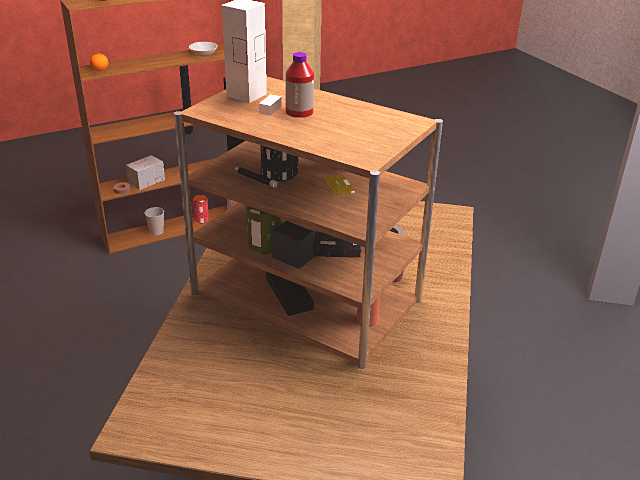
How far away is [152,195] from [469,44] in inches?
113.73

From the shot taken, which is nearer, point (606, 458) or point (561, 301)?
point (606, 458)

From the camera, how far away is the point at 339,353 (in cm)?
176.0

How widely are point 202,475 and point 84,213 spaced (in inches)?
92.49

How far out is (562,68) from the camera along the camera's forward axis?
5.339 meters

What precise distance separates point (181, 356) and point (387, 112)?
0.746 m

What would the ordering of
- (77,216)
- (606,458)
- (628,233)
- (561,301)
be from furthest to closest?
(77,216) > (561,301) > (628,233) > (606,458)

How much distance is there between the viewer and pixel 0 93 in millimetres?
4074

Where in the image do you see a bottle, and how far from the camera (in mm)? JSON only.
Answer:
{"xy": [299, 87], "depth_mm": 1629}

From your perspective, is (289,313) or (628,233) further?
(628,233)

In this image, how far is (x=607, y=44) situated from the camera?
194.24 inches

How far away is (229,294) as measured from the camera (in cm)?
192.9

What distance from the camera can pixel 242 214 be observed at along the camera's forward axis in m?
1.947

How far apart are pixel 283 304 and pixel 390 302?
27.6 cm

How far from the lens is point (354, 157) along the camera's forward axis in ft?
4.951

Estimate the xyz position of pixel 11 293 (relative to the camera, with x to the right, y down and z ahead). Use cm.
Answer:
(-126.4, 21.9, 304.1)

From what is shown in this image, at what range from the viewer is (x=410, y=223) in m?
2.269

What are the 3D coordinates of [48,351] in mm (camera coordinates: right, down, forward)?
(-1007, 414, 2754)
